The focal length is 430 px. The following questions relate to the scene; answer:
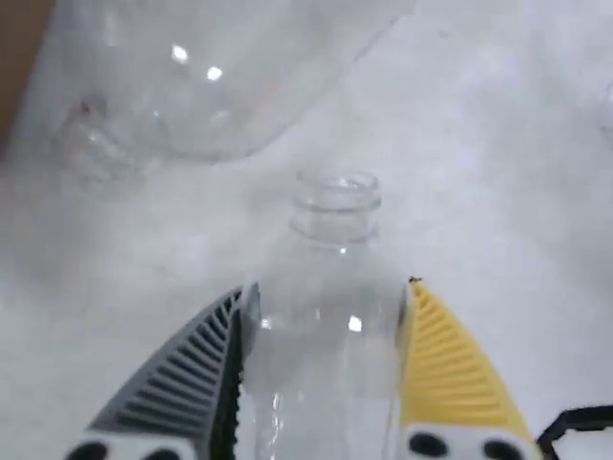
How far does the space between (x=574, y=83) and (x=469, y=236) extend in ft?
0.157

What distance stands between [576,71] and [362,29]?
57 mm

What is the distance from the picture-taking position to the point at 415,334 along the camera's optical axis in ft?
0.379

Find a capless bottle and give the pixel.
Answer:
(335, 216)

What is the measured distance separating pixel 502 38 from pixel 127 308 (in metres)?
0.129

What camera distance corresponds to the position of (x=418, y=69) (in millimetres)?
109

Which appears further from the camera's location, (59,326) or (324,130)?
(59,326)

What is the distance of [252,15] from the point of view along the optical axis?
102mm

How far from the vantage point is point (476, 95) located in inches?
4.42

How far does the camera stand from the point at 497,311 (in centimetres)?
14.2

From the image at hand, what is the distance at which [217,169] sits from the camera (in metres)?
0.117

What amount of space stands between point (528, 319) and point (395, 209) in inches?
2.48

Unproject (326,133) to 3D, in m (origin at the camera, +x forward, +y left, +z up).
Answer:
(0.114, -0.005, 0.026)

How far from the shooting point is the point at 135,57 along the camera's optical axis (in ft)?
0.344

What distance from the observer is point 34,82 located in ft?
0.349

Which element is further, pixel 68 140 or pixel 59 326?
pixel 59 326

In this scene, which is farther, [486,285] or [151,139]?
[486,285]

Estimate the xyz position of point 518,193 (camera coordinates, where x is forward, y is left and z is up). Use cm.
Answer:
(12.4, -6.0, 1.1)
